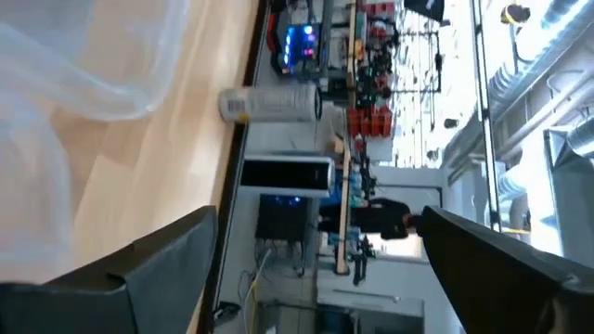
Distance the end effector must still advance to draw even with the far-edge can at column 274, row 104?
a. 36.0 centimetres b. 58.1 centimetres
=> a. 36.0 centimetres
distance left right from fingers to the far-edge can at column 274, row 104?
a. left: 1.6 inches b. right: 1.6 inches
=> a. left: 1.6 inches
